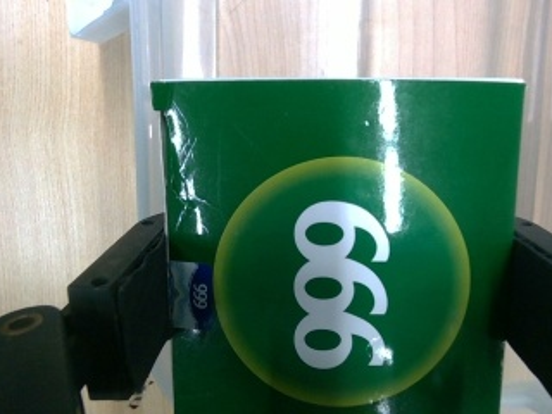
[request] Range to pixel (11, 283)? [millimetres] Number only.
[reply] 206
[request] Next, the distance between pixel (504, 240) and pixel (428, 114). [millimetres] Number only.
[reply] 31
[request] Where along the depth axis is pixel (439, 283), counting from the camera? [millimetres] Number only.
[reply] 75
[request] How far is pixel (128, 73) from me, looking through this camera? [millimetres] Number only.
[reply] 195
[request] Pixel (504, 240) — depth? [millimetres] Number only.
[reply] 76
[request] Work out how far pixel (228, 211) is from the camera's viewpoint. [millimetres] Number only.
[reply] 76
[request] From where this photo was taken, how far away is pixel (428, 114)? [millimetres] Number only.
[reply] 70
